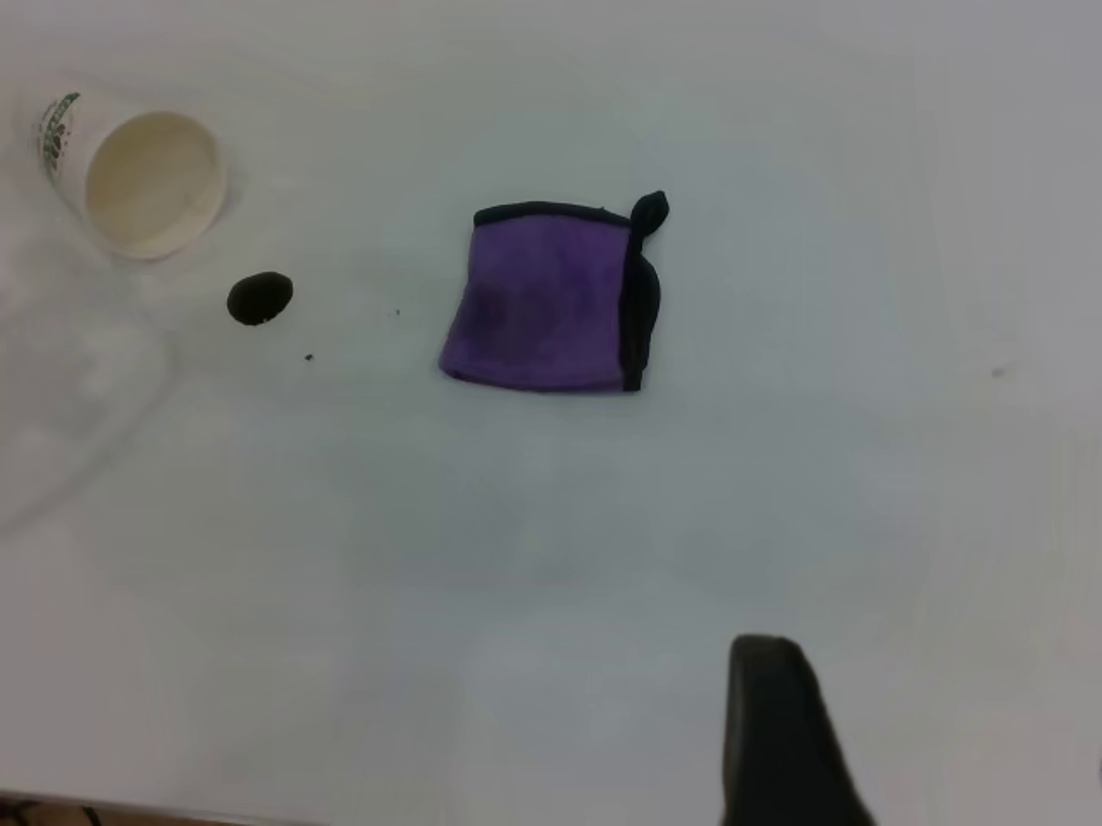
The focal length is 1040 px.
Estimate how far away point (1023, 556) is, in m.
0.51
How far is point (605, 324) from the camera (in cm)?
58.0
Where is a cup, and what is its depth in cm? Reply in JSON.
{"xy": [140, 171], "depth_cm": 59.5}
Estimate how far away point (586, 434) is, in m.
0.55
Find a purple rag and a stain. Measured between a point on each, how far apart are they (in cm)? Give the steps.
Purple rag: at (557, 314), depth ≈ 58.5 cm
Stain: at (259, 296), depth ≈ 61.2 cm
Offset across the image ≈ 17.4 cm
Depth offset = 61.2 - 58.5 = 2.7 cm
Distance = √(offset across the image² + depth offset²) = √(17.4² + 2.7²) = 17.6 cm
